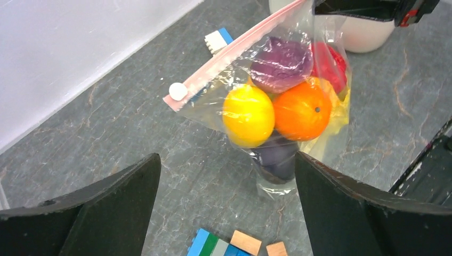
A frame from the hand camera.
Planning a pinch grasp on the yellow lemon at x=248, y=113: how wide is it?
(1) 0.13 meters (2) 0.09 meters (3) 0.06 meters (4) 0.18 meters
3
Estimate how far the purple veggie at x=281, y=66 lies from the orange fruit at x=301, y=105 in the physical scene.
(1) 0.05 meters (2) 0.03 meters
1
